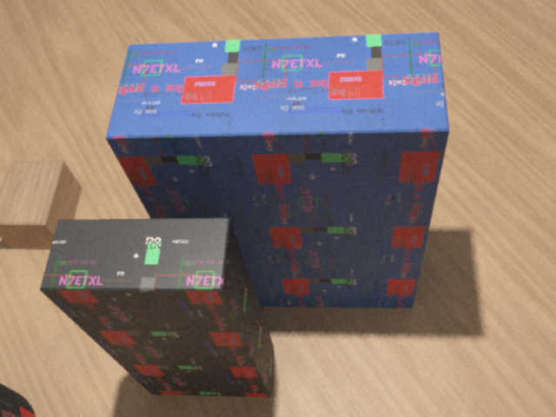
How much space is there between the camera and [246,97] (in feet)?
0.946

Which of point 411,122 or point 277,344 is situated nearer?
point 411,122

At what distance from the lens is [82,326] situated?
31.3 centimetres

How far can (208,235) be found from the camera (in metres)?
0.280

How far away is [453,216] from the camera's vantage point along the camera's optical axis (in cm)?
47.4

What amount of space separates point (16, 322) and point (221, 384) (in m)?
0.179

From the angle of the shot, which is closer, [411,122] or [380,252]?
[411,122]

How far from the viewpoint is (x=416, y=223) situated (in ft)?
1.103

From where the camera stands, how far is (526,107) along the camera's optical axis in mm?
521

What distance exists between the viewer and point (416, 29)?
22.88 inches

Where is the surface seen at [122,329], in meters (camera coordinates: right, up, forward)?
(-0.079, -0.062, 0.315)

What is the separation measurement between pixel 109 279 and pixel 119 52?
390 millimetres

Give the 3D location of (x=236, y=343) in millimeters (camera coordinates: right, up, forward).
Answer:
(-22, -71, 324)

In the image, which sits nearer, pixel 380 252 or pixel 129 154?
pixel 129 154

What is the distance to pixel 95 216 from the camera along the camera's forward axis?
510 mm

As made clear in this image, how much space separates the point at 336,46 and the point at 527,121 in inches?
10.98

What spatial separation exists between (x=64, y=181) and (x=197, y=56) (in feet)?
0.773
